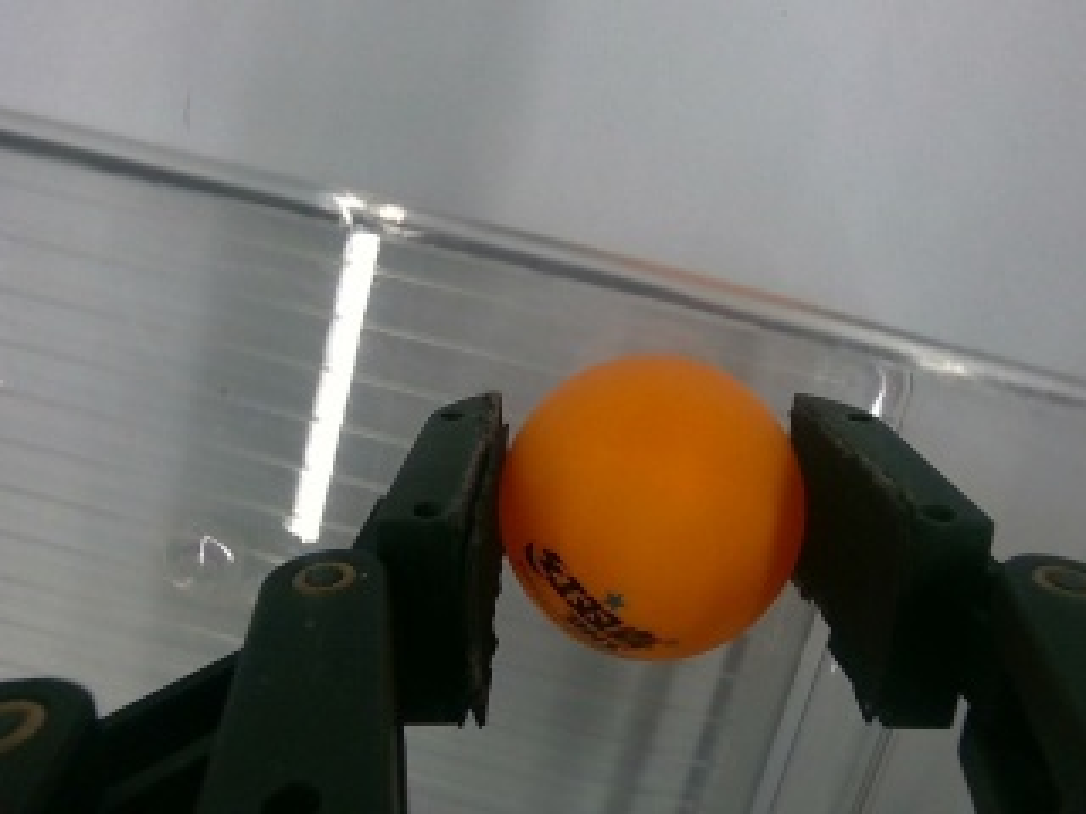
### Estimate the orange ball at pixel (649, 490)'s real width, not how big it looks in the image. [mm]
about 35 mm

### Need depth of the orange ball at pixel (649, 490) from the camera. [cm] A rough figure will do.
about 8 cm

